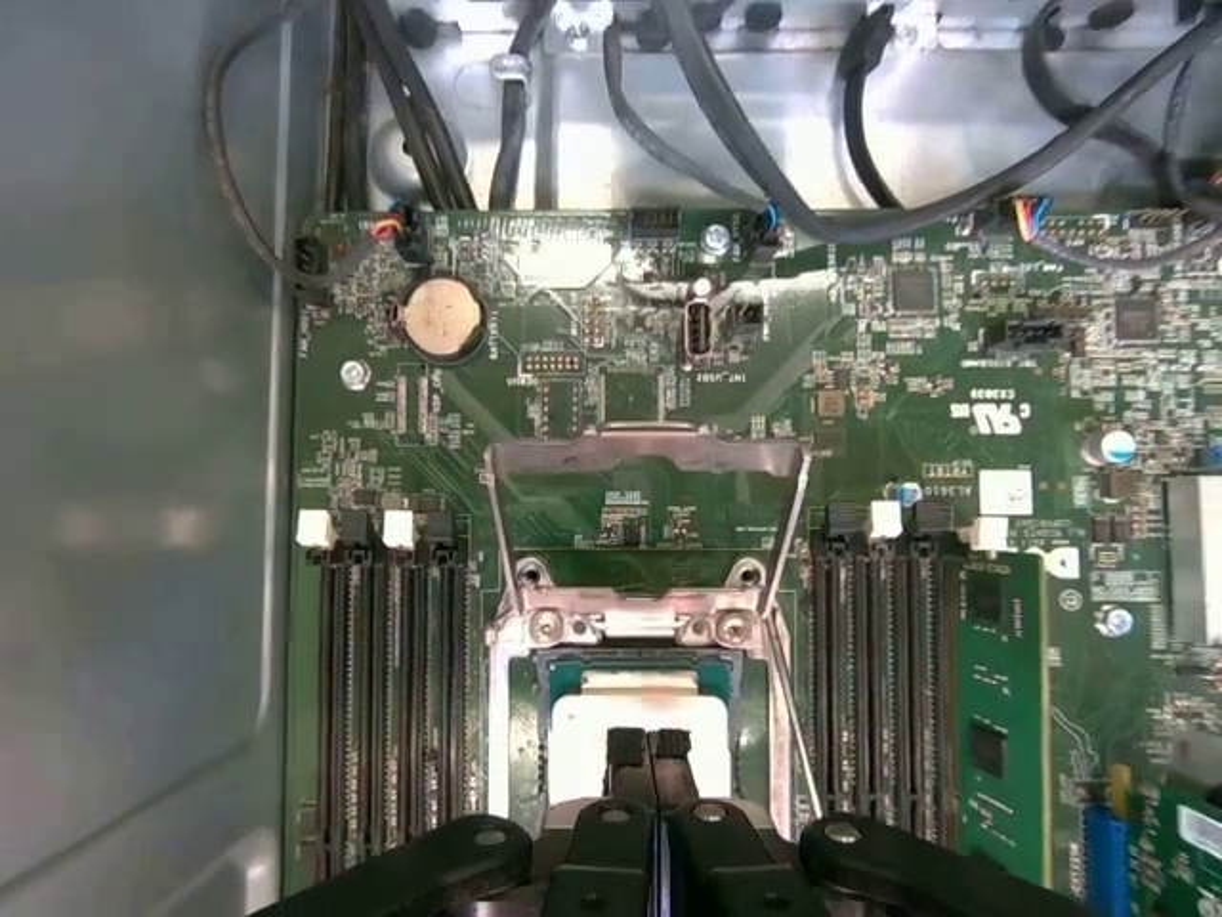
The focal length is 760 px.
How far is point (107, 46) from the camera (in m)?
0.128
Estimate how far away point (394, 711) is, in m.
0.191
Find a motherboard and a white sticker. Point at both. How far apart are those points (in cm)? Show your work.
Motherboard: at (854, 516), depth ≈ 18.2 cm
White sticker: at (1007, 495), depth ≈ 19.3 cm
Offset across the image ≈ 4.3 cm
Depth offset = 19.3 − 18.2 = 1.1 cm
Total distance = √(offset across the image² + depth offset²) = √(4.3² + 1.1²) = 4.4 cm
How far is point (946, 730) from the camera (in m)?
0.185
